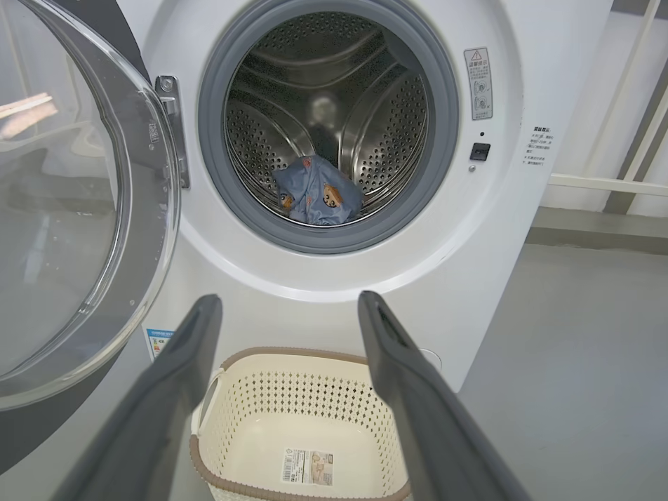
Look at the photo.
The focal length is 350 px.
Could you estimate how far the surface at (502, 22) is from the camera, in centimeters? 36.3 centimeters
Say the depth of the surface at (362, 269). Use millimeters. 532 millimeters
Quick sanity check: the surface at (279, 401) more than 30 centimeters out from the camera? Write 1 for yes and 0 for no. 1
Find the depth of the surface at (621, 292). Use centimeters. 105.0 centimeters
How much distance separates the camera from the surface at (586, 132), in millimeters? 1306 millimeters
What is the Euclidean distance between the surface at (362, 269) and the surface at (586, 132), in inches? 49.3 inches
